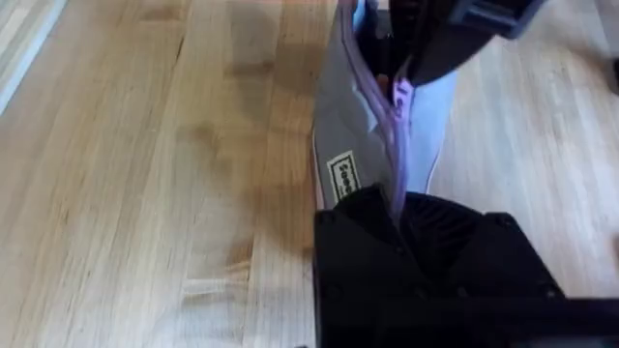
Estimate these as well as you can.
The spot at pixel x=145, y=161 sits twenty-nine centimetres from the camera.
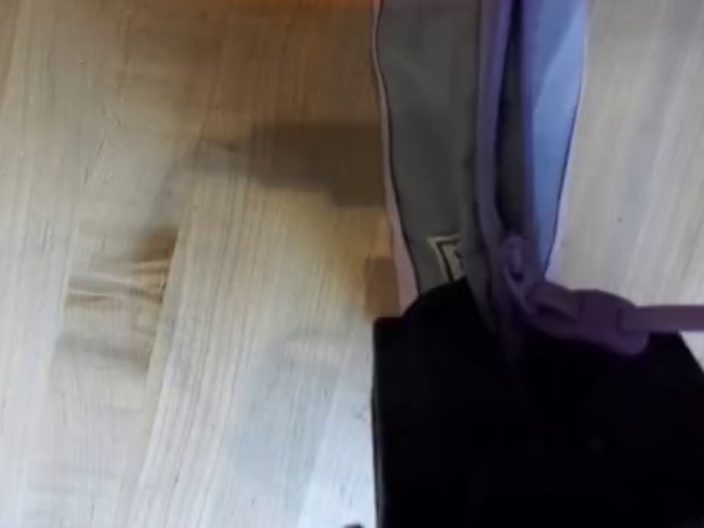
The spot at pixel x=6, y=55 sits twenty-five centimetres from the camera.
